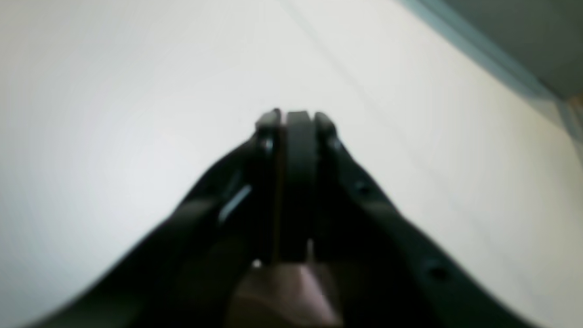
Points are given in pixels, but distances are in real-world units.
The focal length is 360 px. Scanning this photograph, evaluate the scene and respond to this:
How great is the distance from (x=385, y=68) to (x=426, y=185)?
0.151 m

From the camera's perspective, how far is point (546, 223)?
440 mm

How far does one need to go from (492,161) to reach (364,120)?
0.665ft

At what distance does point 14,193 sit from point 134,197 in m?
0.055

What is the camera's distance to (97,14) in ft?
0.806

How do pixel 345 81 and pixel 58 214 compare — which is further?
pixel 345 81

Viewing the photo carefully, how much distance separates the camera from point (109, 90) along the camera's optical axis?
0.730 ft

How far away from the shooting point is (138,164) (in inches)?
8.28

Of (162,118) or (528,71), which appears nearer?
(162,118)

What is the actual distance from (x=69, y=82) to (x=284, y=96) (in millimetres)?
158

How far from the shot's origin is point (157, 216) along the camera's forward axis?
7.92 inches

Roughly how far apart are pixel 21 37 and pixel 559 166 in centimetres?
67.5

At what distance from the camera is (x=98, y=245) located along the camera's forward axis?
0.589 ft

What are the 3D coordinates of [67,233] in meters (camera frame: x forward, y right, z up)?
(0.175, -0.111, -0.034)

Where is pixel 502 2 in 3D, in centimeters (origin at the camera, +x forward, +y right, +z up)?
(61.7, 36.8, 28.3)

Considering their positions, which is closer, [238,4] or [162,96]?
[162,96]

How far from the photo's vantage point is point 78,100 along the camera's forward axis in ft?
0.687

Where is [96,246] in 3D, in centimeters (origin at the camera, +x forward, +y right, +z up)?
(17.9, -9.9, -4.2)

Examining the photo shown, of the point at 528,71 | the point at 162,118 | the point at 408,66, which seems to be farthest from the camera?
the point at 528,71

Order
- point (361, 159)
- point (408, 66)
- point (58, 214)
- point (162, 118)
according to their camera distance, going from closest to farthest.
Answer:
point (58, 214), point (162, 118), point (361, 159), point (408, 66)

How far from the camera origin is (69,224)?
0.178 meters

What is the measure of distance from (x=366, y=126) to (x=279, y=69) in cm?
9.9

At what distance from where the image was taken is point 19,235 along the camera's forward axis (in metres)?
0.165
